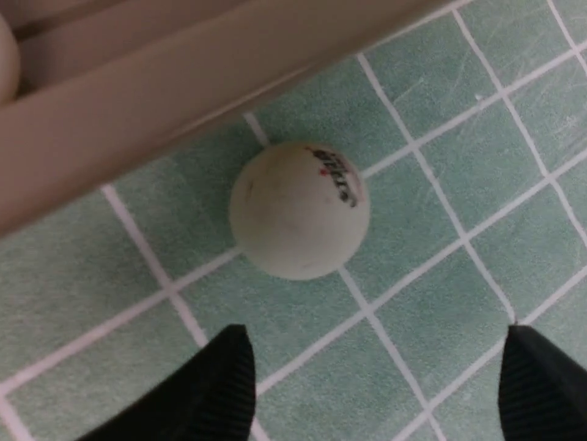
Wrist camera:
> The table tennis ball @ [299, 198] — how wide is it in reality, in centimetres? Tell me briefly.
For the table tennis ball @ [299, 198], the width is 3.8 centimeters.
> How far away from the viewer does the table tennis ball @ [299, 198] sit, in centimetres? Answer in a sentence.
The camera depth at the table tennis ball @ [299, 198] is 14.4 centimeters.
